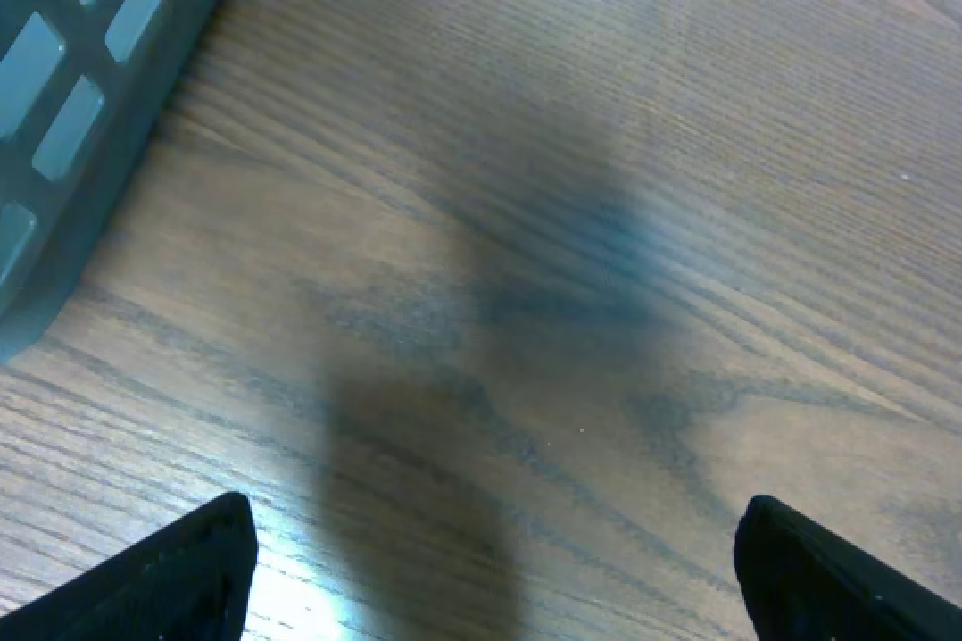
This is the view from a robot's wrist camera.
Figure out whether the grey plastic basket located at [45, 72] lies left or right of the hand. Left
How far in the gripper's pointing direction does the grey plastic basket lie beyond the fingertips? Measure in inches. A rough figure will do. 3 in
